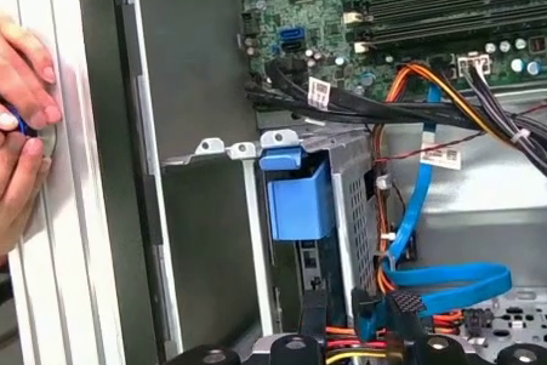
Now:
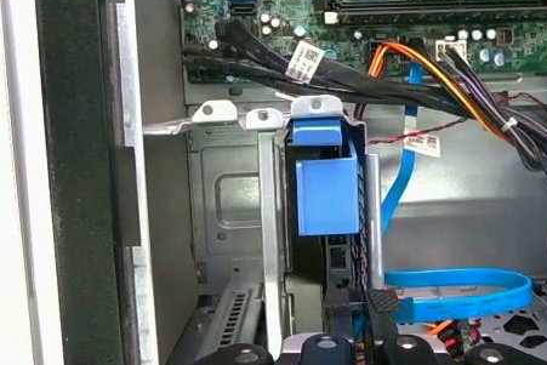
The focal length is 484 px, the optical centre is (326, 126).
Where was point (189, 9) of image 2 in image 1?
[250, 52]
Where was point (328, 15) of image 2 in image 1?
[357, 45]
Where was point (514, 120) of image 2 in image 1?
[526, 131]
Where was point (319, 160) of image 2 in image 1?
[286, 180]
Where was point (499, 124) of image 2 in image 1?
[508, 136]
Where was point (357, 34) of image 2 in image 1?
[388, 58]
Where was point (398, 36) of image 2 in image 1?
[427, 56]
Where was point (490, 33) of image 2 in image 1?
[519, 43]
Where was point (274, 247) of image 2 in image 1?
[260, 249]
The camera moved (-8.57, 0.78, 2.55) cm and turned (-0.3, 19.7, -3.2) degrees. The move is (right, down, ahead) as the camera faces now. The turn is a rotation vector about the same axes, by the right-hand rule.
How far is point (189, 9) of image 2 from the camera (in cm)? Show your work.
Same point in image 1: (250, 52)
Lens distortion: small
Without the rotation = (250, 52) rotated by (0.3, -19.7, 3.2) degrees = (67, 30)
Shift in x = 67 − 189 = -122 px
Pixels from centre = 67 − 326 = -259 px
Depth = (focal length × move right − pixels from centre × move ahead) ÷ shift = (484 × (-8.57) − (-259) × 2.55) ÷ (-122) = (-4147.88 − (-660.45)) ÷ (-122) = -3487.43 ÷ (-122) = 28.6 cm
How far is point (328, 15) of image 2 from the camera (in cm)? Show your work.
Same point in image 1: (357, 45)
Lens distortion: small
Without the rotation = (357, 45) rotated by (0.3, -19.7, 3.2) degrees = (192, 36)
Shift in x = 192 − 328 = -136 px
Pixels from centre = 192 − 326 = -134 px
Depth = (focal length × move right − pixels from centre × move ahead) ÷ shift = (484 × (-8.57) − (-134) × 2.55) ÷ (-136) = (-4147.88 − (-341.7)) ÷ (-136) = -3806.18 ÷ (-136) = 28.0 cm
